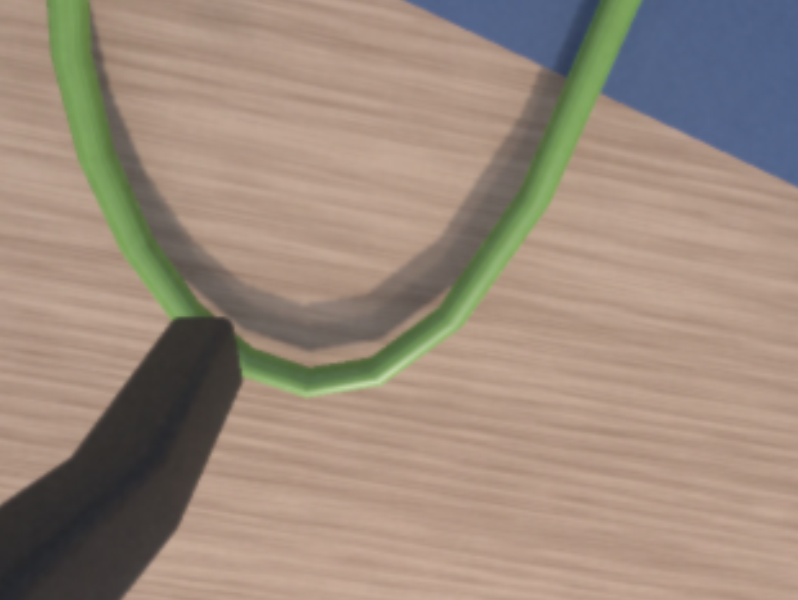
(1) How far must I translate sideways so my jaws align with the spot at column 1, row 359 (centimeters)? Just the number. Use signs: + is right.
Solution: -10.1
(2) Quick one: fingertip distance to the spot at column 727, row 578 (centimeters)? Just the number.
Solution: 11.2
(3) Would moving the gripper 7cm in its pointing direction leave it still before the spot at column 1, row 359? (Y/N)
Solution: N
